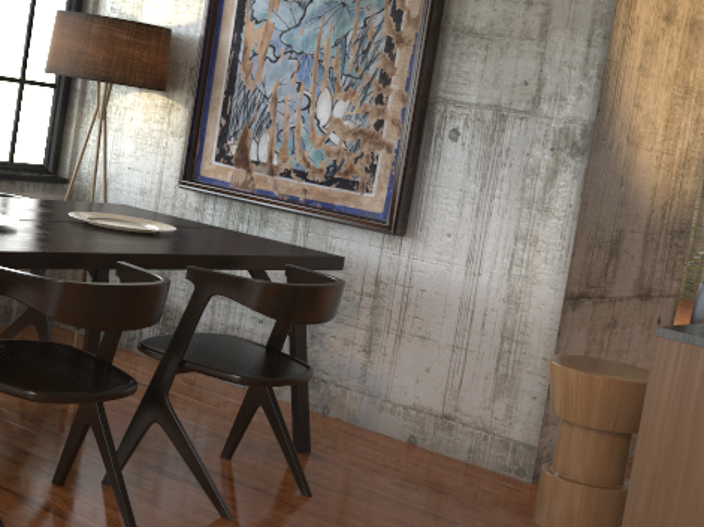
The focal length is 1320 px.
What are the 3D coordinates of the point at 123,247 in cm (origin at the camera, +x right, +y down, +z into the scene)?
(-97, -7, 560)

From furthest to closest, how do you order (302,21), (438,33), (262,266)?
(302,21) > (438,33) > (262,266)

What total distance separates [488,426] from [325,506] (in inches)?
56.4

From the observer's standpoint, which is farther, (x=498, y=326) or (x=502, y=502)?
(x=498, y=326)

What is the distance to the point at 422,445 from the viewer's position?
284 inches

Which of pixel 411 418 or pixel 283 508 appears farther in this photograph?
pixel 411 418

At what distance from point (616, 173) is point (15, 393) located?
3.58m

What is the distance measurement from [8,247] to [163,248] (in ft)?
2.95

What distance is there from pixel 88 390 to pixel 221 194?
323 centimetres

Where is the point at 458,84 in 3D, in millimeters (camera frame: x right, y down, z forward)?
(567, -962, 7093)

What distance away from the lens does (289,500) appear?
5828 millimetres

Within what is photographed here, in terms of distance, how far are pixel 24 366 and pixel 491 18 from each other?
330 cm

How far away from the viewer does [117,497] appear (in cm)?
515

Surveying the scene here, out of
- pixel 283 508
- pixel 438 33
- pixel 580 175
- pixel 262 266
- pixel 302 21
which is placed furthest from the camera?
pixel 302 21

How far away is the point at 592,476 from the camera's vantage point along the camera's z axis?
15.1ft

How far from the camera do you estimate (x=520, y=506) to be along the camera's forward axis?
251 inches

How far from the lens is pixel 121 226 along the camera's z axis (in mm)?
6381

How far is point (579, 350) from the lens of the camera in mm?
6988

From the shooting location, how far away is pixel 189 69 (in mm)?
8223

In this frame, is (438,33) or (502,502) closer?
(502,502)

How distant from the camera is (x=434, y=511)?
19.8ft

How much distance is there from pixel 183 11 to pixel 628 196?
3.04 m

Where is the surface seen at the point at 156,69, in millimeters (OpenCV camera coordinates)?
(-1178, -1169, 7898)
